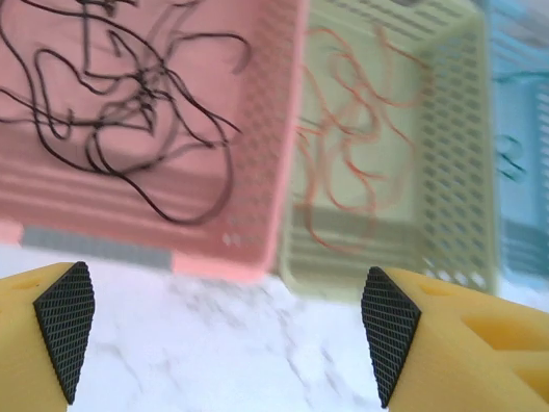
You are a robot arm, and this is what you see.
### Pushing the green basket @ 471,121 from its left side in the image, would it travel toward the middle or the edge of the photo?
the edge

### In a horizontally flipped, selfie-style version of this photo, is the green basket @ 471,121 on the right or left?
left

